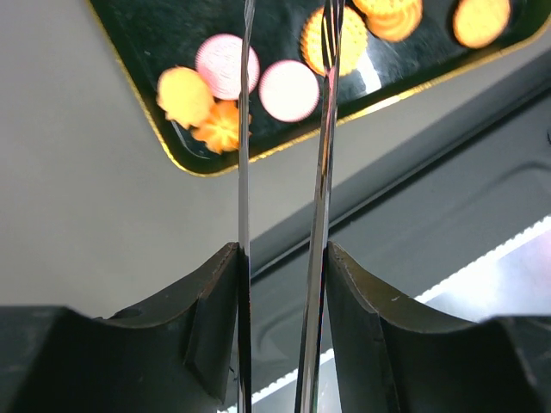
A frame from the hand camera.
Seen from the camera, does reaching the orange cookie at column 480, row 21 from its left put the hand between the pink cookie at column 289, row 89 and the orange cookie at column 480, row 21?
[a] no
[b] yes
Answer: [b]
Were the photo reflected across its horizontal midline, where would the black tray at column 156, row 34 end up, left or right?
[a] left
[b] right
Answer: [a]
Going sideways from the left border of the picture to the pink cookie at column 289, row 89, would the path cross the orange cookie at column 480, row 21's horizontal position?
[a] yes
[b] no
Answer: [b]
If the image is covered over from the top downward, is the orange cookie at column 480, row 21 hidden before the pink cookie at column 289, row 89?
[a] yes
[b] no
Answer: [a]
